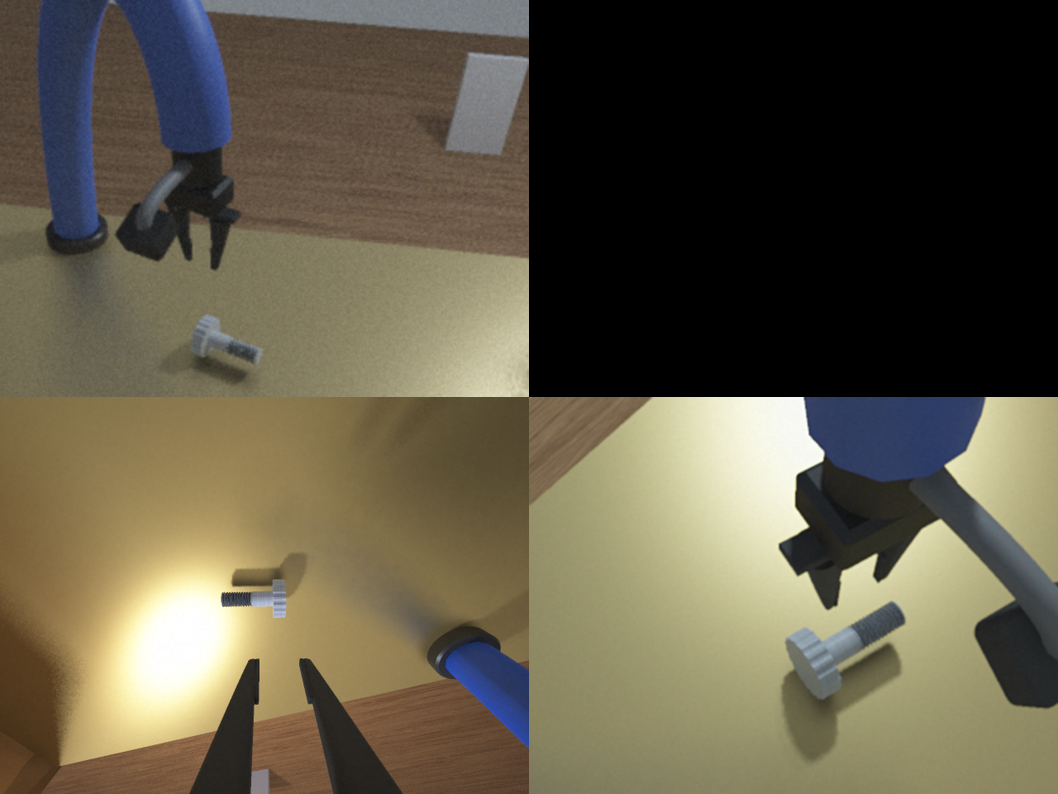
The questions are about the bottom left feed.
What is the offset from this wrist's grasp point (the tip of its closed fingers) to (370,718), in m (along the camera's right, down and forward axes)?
(0.922, 1.042, 1.614)

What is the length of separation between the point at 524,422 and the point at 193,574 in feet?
1.247

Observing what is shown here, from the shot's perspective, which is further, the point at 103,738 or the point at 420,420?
the point at 103,738

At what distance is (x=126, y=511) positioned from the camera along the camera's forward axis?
0.754ft

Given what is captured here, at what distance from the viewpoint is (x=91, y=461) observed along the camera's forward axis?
0.209 meters

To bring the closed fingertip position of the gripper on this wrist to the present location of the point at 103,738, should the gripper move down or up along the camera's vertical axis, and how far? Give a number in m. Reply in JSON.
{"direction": "down", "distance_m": 0.263}

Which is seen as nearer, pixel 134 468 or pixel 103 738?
pixel 134 468

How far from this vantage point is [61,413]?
19.2 centimetres

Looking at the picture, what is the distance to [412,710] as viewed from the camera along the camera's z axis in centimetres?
168.7

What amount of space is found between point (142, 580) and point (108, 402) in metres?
0.183

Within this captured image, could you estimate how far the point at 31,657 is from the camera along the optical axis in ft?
1.074

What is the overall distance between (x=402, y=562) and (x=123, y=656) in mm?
436

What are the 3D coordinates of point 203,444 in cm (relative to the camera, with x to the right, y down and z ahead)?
(-6.2, -15.4, 20.2)

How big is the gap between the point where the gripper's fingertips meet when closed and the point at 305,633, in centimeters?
18.6

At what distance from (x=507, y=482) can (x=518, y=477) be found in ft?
0.033

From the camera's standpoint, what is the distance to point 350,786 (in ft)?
0.204

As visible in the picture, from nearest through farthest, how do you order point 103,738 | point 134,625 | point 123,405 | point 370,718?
1. point 123,405
2. point 134,625
3. point 103,738
4. point 370,718

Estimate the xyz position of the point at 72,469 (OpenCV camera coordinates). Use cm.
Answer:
(-20.6, -13.4, 21.3)

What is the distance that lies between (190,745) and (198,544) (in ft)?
7.752

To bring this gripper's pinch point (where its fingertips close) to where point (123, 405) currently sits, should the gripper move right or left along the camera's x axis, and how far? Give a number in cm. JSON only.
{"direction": "left", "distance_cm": 14.4}

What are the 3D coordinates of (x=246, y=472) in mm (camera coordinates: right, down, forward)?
(-19, -132, 212)

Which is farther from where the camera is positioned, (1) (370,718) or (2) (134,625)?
(1) (370,718)

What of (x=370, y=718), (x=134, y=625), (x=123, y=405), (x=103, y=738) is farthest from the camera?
(x=370, y=718)

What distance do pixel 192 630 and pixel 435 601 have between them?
35.2cm

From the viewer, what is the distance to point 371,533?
0.238 metres

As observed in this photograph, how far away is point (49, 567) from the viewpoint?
0.853 ft

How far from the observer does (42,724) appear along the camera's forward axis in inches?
15.93
